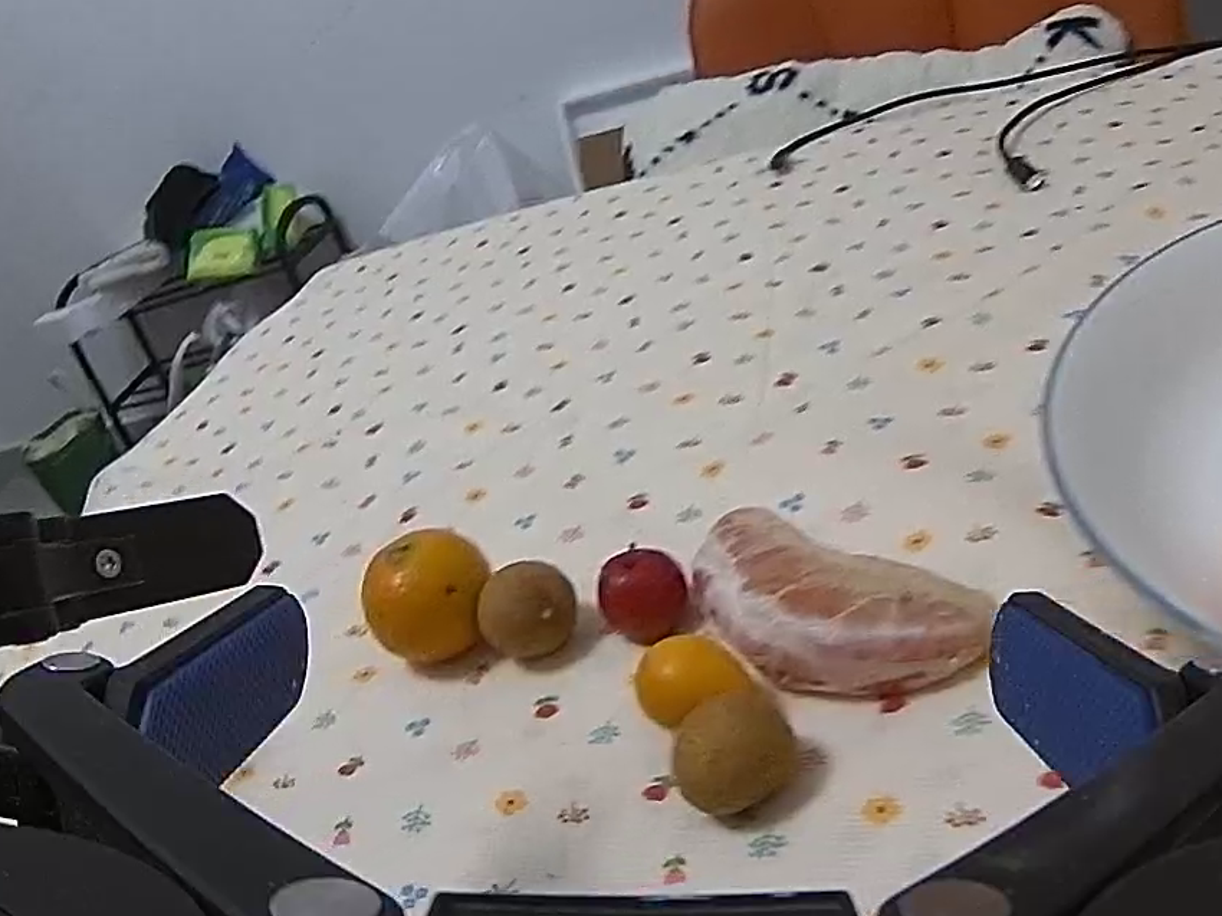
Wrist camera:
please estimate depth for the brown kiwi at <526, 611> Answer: 0.276 meters.
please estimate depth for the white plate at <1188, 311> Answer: 0.277 meters.
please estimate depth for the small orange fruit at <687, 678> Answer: 0.234 meters.
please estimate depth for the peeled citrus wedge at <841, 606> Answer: 0.238 meters.
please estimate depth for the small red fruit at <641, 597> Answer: 0.273 meters.
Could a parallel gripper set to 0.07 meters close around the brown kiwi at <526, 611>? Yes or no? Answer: Yes.
